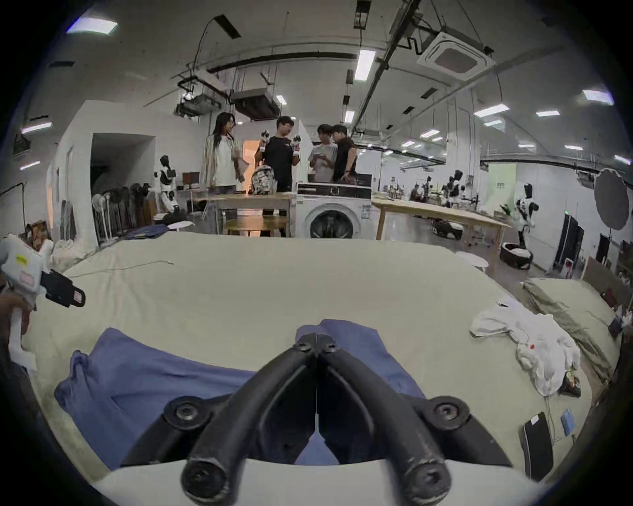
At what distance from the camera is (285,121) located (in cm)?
185.0

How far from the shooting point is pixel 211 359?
26.8 cm

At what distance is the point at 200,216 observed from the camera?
4.490m

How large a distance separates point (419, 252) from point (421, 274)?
26.3 centimetres

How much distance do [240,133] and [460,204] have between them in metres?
6.961

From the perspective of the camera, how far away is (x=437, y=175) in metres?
5.631

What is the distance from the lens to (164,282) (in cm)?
46.3

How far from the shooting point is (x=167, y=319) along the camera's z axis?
329 millimetres

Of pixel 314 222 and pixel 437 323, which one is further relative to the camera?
pixel 314 222

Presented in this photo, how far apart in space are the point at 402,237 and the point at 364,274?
132.84 inches

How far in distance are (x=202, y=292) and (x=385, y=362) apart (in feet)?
1.549

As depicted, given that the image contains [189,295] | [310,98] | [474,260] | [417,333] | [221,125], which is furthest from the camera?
[310,98]

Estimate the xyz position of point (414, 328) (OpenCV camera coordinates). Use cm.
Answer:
(21.9, 17.0, 36.2)

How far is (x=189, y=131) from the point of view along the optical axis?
411.6cm

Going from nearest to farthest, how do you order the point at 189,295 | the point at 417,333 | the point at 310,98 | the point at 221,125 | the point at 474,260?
the point at 417,333 < the point at 189,295 < the point at 474,260 < the point at 221,125 < the point at 310,98

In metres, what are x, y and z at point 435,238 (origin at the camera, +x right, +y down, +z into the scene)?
(2.653, -0.336, 3.654)

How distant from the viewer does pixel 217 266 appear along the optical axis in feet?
1.968

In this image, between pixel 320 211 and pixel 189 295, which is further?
pixel 320 211

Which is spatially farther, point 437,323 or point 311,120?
point 311,120

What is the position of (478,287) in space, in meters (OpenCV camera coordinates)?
(0.595, 0.126, 0.512)

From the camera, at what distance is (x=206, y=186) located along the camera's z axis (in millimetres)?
1720

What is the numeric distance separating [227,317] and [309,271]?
30.4cm

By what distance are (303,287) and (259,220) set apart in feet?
5.317
